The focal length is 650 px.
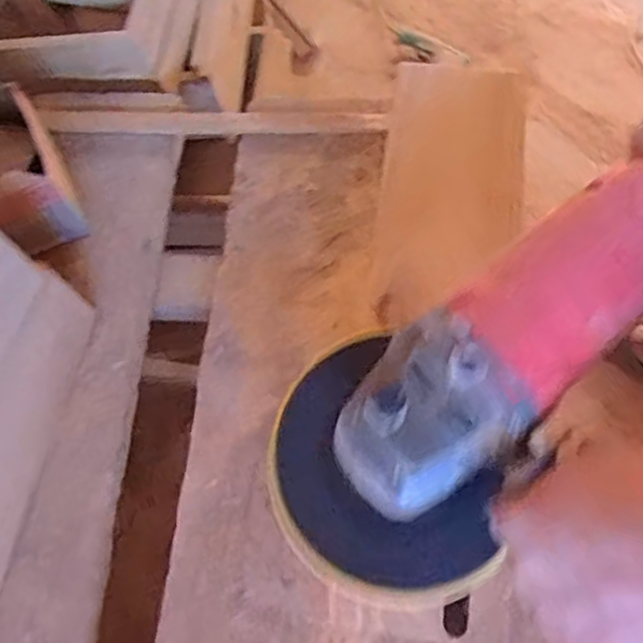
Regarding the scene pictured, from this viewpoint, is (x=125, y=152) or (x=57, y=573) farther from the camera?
(x=125, y=152)

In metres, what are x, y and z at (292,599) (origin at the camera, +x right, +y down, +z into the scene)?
(-0.022, 0.216, 0.541)

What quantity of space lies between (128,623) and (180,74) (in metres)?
0.95

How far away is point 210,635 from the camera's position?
537 millimetres

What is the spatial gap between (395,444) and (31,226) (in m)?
0.44

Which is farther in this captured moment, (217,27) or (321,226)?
(217,27)

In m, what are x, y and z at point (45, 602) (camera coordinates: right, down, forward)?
(-0.220, 0.222, 0.560)

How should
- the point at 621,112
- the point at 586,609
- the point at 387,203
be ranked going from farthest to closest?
the point at 621,112 > the point at 387,203 > the point at 586,609

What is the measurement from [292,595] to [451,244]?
11.95 inches

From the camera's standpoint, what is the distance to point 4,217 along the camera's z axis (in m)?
0.60

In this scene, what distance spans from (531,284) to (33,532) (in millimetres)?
457

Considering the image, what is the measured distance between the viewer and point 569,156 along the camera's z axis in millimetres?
1477

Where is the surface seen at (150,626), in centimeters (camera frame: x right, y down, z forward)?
(-30.0, 53.3, 123.3)

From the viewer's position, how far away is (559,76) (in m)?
1.51

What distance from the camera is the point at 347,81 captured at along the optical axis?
1560 mm

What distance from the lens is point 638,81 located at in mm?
1537

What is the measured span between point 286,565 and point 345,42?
1.34m

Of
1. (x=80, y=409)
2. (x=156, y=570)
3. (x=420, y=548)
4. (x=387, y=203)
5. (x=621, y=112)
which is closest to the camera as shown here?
(x=420, y=548)

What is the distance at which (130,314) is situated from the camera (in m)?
0.64

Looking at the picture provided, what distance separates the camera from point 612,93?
1.53 meters

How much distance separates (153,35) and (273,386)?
1.457ft

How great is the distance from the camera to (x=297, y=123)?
693 mm
